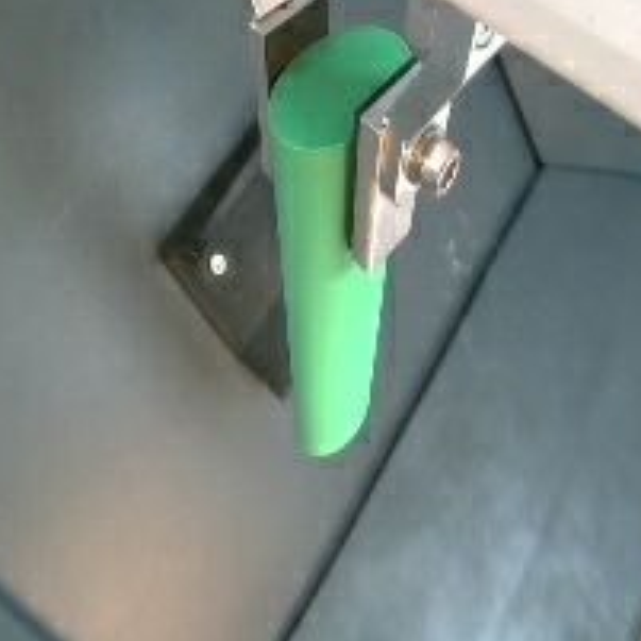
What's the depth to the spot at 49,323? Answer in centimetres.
28.6 centimetres
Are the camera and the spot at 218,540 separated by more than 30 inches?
nope
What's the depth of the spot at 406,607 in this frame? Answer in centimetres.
38.7 centimetres
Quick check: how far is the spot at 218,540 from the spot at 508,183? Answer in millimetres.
367 millimetres
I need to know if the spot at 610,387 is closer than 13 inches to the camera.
nope
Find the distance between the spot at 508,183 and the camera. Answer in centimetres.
49.3 centimetres
